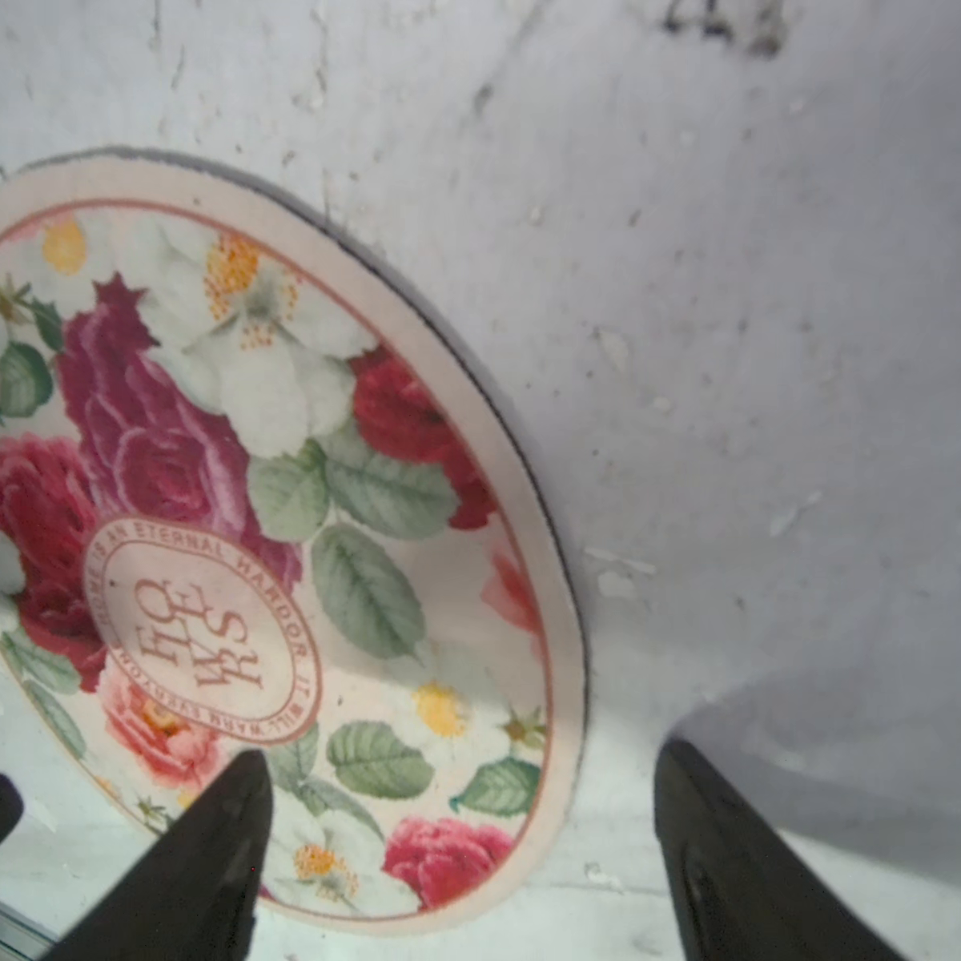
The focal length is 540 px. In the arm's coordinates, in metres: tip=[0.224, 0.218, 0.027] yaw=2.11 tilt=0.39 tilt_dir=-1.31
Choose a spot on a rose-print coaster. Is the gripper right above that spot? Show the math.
Rose-print coaster: pixel (232, 516)
Where the gripper would land: (488, 723)
Gap right in the picture ≈ -0.056 m
Gap up in the picture ≈ 0.033 m
Picture right, in the arm's axes = (cos(yaw), sin(yaw)) = (cos(2.11), sin(2.11)) = (-0.513, 0.858)
Picture up, in the arm's axes = (-sin(yaw), cos(yaw)) = (-0.858, -0.513)
Move = gap right * picture right + gap up * picture up = -0.056 * (-0.513, 0.858) + 0.033 * (-0.858, -0.513) = (0.000, -0.065) m
Goal = tip + move = (0.224, 0.218) + (0.000, -0.065) = (0.224, 0.153) m
Length of the move = sqrt(0.000^2 + (-0.065)^2) = 0.065 m
Lined up (within 0.02 m)? 0.065 >= 0.02, so no
